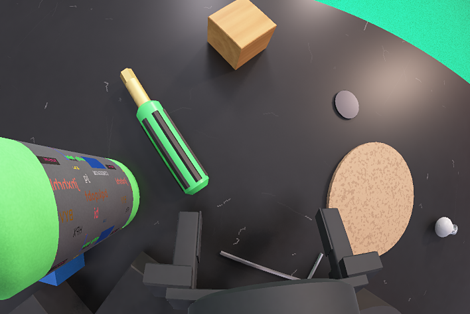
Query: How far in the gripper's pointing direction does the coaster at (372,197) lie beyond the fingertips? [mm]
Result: approximately 22 mm
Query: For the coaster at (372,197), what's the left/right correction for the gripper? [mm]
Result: 97 mm right
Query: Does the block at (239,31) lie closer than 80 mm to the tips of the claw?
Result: no
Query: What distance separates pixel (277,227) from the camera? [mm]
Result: approximately 160 mm
